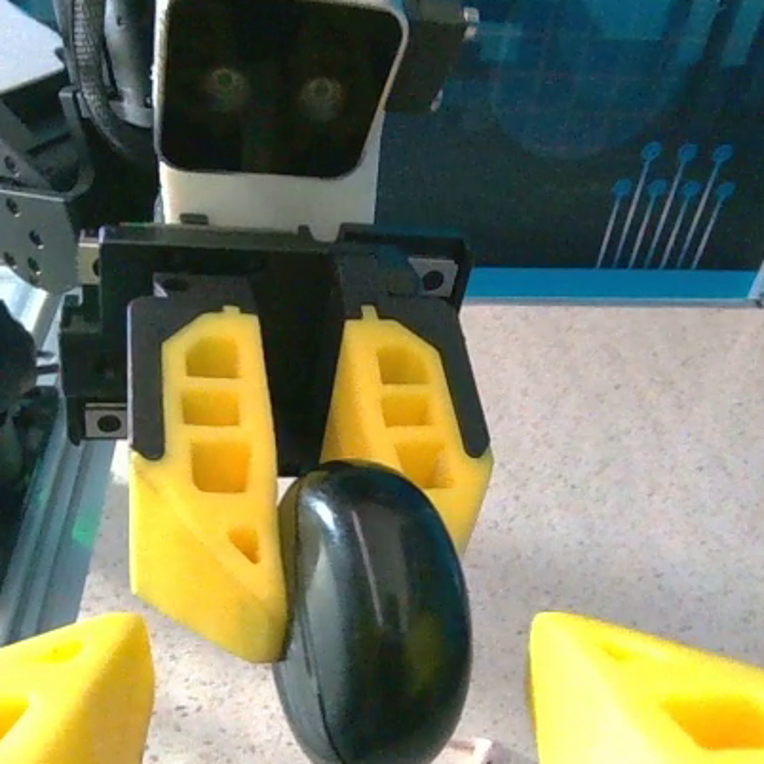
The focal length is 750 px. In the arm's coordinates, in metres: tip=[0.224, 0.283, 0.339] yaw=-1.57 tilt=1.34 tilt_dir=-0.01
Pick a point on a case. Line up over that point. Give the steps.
Case: at (373, 622)
Spot straight below the gripper: (331, 703)
Error right in the image ≈ 0.005 m
Error up in the image ≈ 0.007 m
Image right, in the arm's axes = (cos(yaw), sin(yaw)) = (cos(-1.57), sin(-1.57)) = (0.001, -1.000)
Image up, in the arm's axes = (-sin(yaw), cos(yaw)) = (1.000, 0.001)
Move = error right × image right + error up × image up = 0.005 × (0.001, -1.000) + 0.007 × (1.000, 0.001) = (0.007, -0.005) m
New position = tip + move = (0.224, 0.283) + (0.007, -0.005) = (0.231, 0.278) m
Distance to move = √(0.007² + (-0.005)²) = 0.009 m
Already lined up (within 0.02 m)? 0.009 < 0.02, so yes
